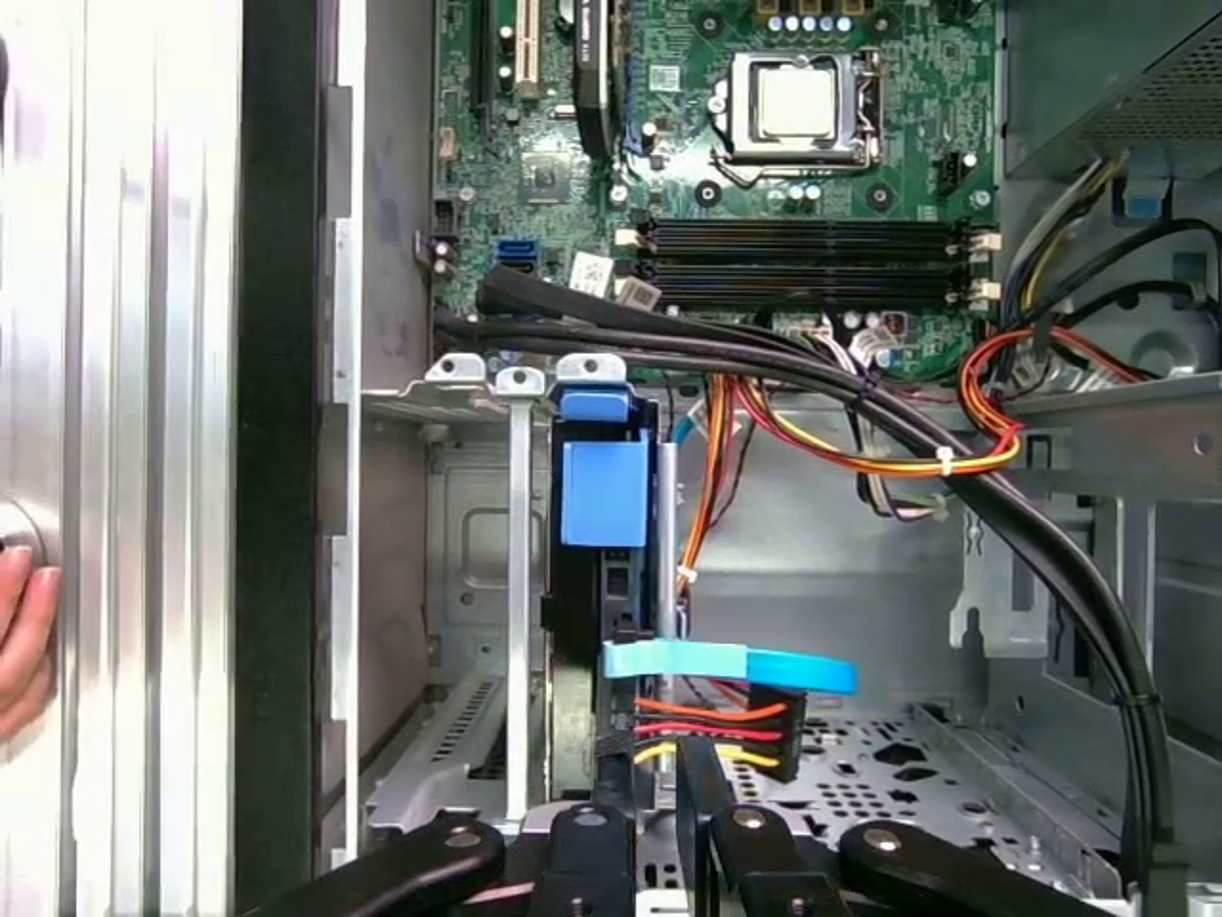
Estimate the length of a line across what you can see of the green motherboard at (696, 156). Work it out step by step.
True span ≈ 24.7 cm
Edges: (436, 156), (993, 156)
Apparent span = 993 - 436 = 557 px
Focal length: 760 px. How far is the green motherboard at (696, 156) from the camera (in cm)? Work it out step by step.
Depth = focal length × true span / apparent span = 760 × 24.7 / 557 = 33.7 cm
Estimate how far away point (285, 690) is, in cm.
17.6
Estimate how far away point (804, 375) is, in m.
0.271
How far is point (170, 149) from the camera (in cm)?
35.4
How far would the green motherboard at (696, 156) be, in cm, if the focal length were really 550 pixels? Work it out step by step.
Depth = focal length × true span / apparent span = 550 × 24.7 / 557 = 24.4 cm
